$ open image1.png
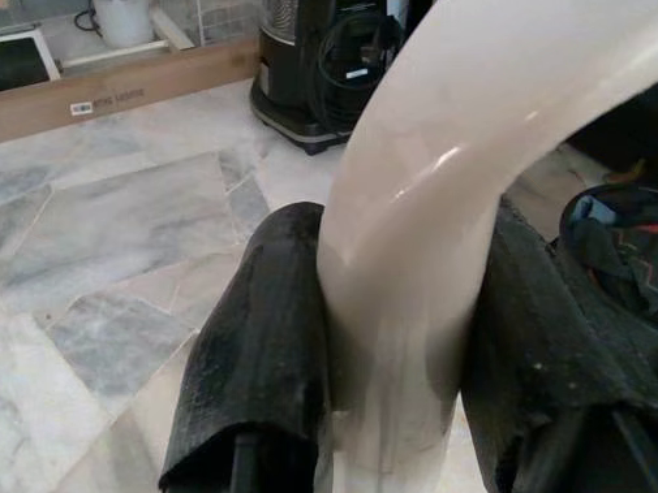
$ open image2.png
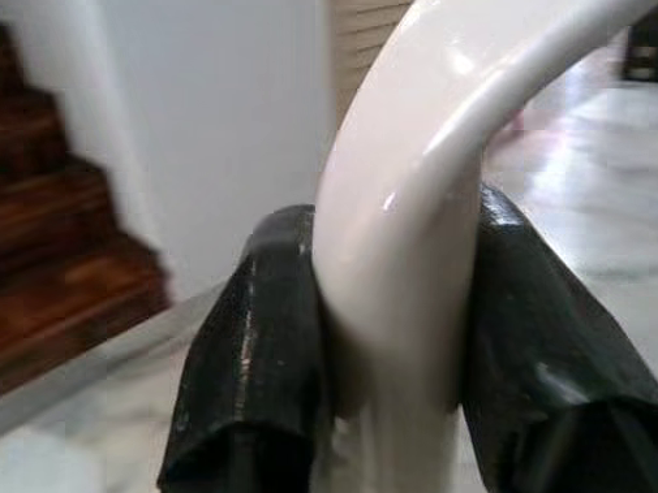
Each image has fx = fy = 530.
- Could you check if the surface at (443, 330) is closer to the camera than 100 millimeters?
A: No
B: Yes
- B
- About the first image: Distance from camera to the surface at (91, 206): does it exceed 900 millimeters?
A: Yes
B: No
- A
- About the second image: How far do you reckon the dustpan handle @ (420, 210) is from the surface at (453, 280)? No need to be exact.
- 11 millimeters
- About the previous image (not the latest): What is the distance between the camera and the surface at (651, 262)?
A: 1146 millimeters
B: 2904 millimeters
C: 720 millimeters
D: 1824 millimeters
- C
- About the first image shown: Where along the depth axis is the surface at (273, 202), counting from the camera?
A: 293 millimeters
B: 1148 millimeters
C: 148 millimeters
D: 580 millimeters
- B
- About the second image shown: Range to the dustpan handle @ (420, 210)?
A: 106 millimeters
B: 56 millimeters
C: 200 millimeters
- B
